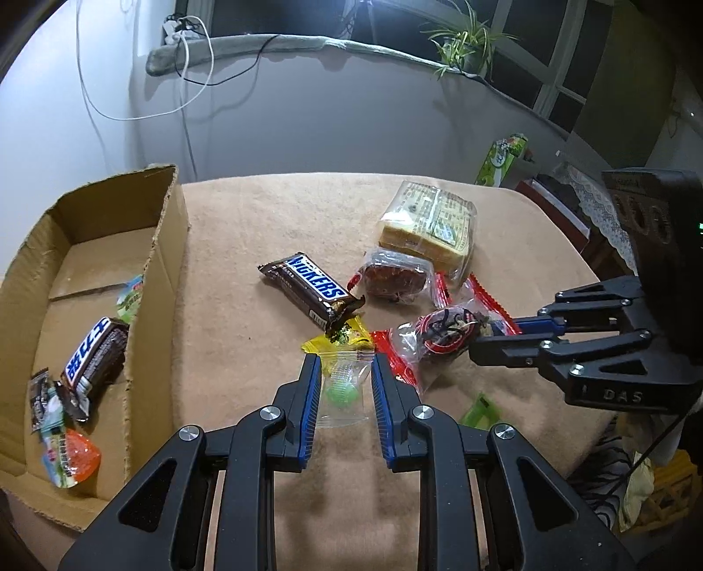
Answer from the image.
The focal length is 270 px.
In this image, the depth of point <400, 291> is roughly 197 mm.
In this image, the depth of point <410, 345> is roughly 155 mm.
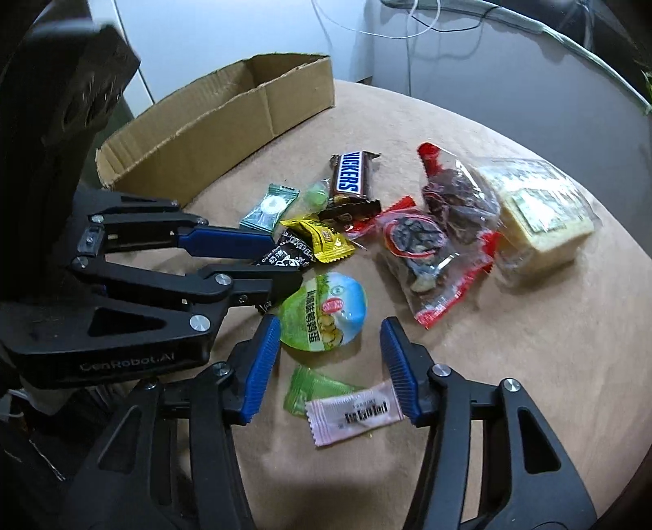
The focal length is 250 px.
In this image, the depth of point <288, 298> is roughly 127 mm.
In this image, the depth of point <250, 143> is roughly 202 mm.
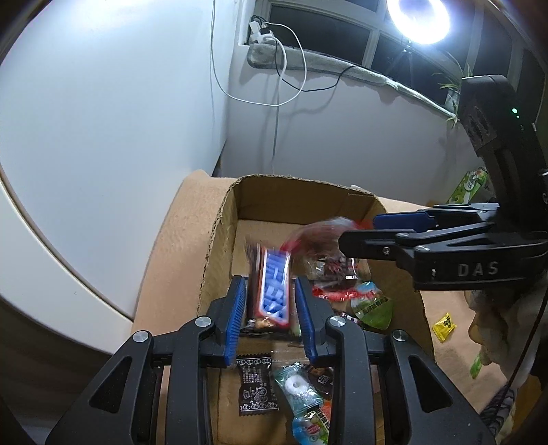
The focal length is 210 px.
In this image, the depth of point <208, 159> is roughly 448 mm.
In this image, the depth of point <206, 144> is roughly 407 mm.
